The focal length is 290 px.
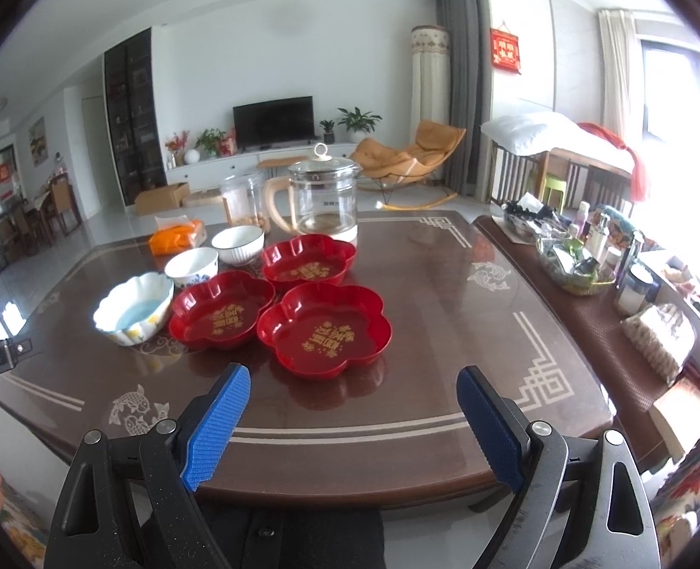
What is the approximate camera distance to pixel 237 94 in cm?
240.5

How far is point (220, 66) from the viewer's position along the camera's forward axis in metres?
2.192

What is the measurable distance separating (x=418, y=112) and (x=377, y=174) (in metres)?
1.087

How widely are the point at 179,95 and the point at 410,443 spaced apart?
3.634m

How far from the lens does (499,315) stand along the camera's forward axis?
1.406 ft

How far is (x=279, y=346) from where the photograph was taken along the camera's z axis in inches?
15.09

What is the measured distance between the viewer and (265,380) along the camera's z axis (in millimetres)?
343

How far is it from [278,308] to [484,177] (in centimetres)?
244.2

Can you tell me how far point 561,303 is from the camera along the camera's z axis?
534mm

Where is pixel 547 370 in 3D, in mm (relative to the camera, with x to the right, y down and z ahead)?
(281, 121, 326)

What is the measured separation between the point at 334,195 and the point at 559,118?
76.27 inches

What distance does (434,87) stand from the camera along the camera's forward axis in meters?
2.174

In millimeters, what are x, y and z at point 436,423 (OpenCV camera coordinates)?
(98, 156, 287)

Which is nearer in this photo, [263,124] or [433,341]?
[433,341]

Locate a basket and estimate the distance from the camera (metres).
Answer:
(573, 258), 0.603 metres

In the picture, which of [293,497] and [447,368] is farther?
[447,368]

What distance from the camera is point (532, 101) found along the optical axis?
1808mm

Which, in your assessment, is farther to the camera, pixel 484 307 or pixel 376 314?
pixel 484 307
